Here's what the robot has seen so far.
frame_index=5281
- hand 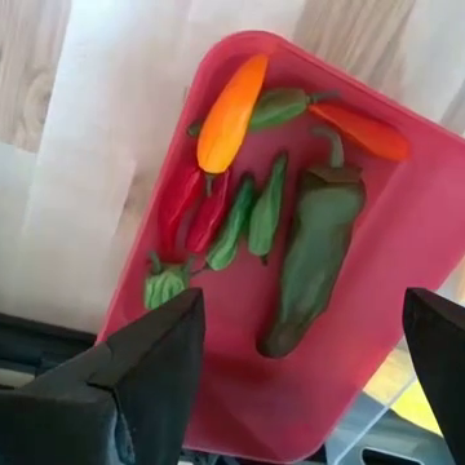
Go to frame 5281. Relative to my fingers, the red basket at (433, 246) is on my right.
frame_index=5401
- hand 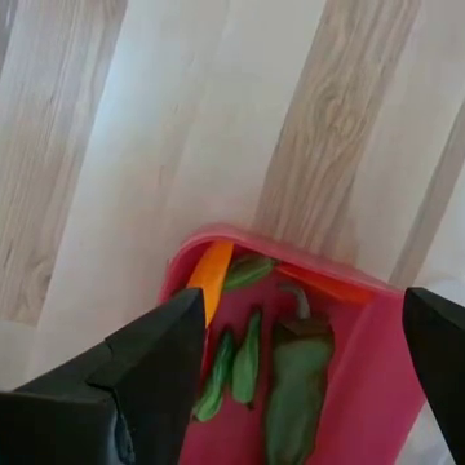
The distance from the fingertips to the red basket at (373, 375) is 129 millimetres.
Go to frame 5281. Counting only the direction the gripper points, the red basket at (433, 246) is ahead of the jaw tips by 75 millimetres.
